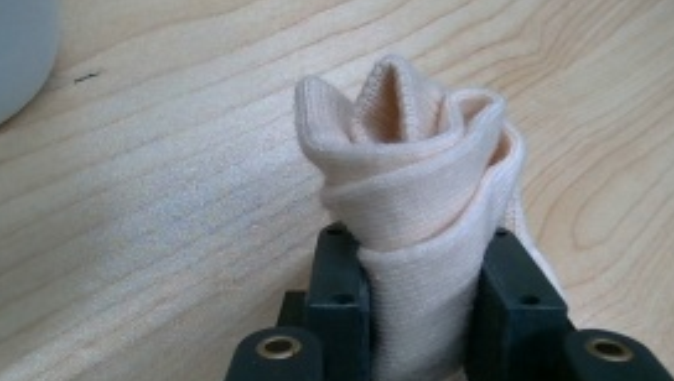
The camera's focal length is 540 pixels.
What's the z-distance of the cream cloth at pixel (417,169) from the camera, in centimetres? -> 7.5 centimetres
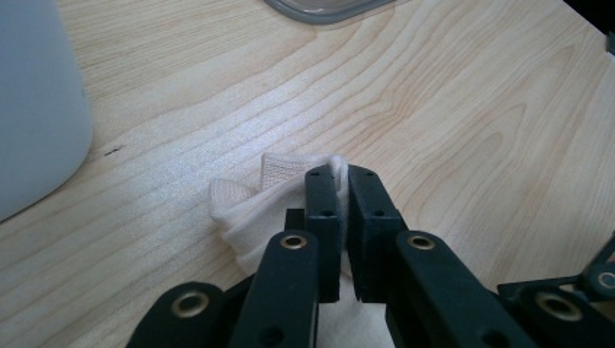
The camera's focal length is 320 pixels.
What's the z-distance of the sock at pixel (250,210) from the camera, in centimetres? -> 9.7 centimetres
